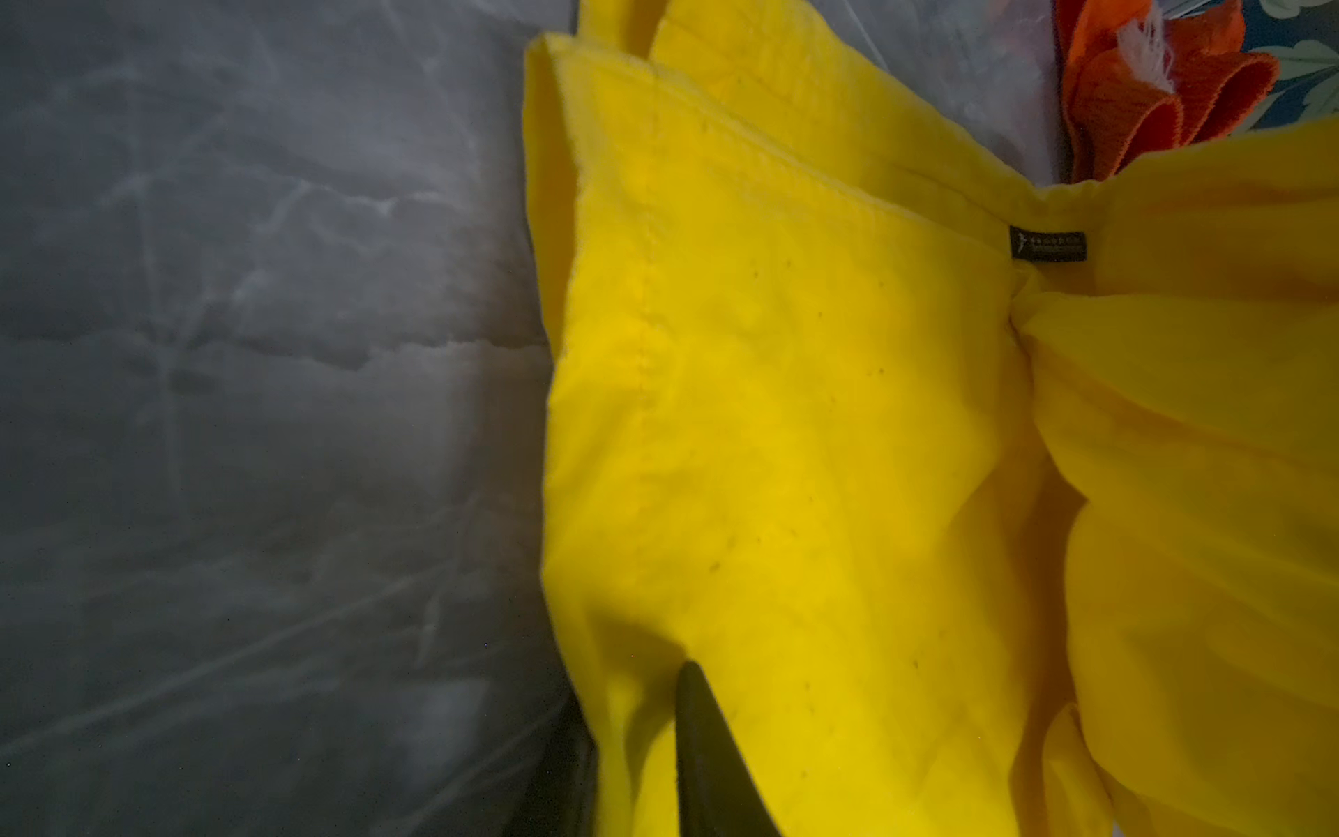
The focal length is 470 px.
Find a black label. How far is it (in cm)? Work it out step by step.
Pixel: (1049, 245)
Edges: (1010, 243), (1086, 250)
Span in pixels = √((1086 − 1010)² + (250 − 243)²) = 76 px
Physical span ≈ 3.1 cm
Depth = focal length × physical span / span in pixels = 470 × 3.1 / 76 = 19.2 cm
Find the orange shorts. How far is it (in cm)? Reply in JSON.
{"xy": [1158, 93], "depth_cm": 23.7}
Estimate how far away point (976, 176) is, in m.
0.181
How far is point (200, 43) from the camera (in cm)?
6.9
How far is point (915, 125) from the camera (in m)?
0.155
